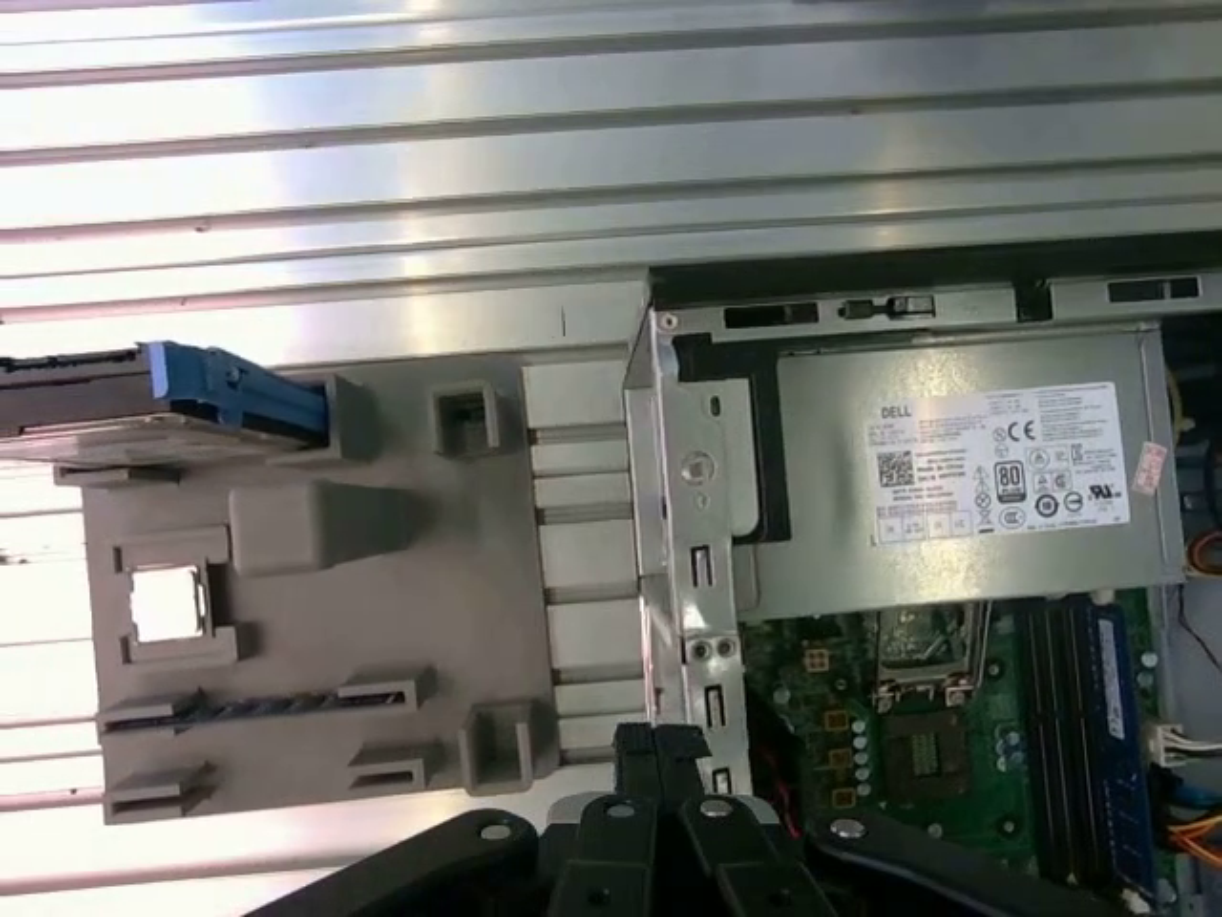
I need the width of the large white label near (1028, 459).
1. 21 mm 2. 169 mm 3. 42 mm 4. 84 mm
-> 3. 42 mm
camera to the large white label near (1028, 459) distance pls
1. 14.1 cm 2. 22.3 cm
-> 2. 22.3 cm
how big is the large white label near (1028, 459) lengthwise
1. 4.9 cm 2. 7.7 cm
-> 2. 7.7 cm
